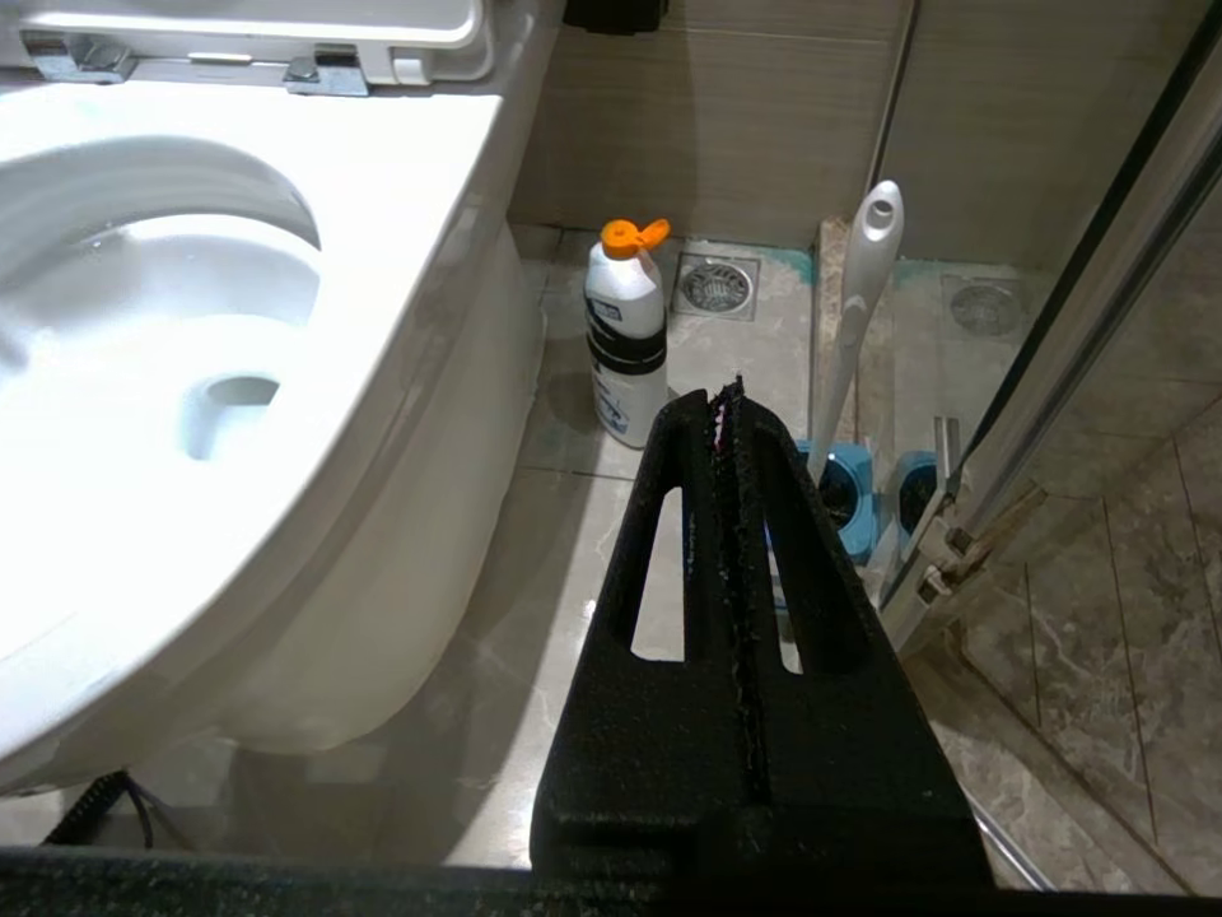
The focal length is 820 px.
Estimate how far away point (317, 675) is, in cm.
51.2
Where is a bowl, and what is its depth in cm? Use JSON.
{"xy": [134, 383], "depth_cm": 58.1}
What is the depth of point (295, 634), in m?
0.471
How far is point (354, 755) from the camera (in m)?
0.674
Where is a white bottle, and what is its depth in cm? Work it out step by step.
Position in the image: (626, 336)
Endpoints: (585, 334), (666, 335)
Size in pixels = √((666 - 585)² + (335 - 334)²) = 81 px
Real size ≈ 7.1 cm
Distance = focal length × real size / size in pixels = 820 × 7.1 / 81 = 71.9 cm
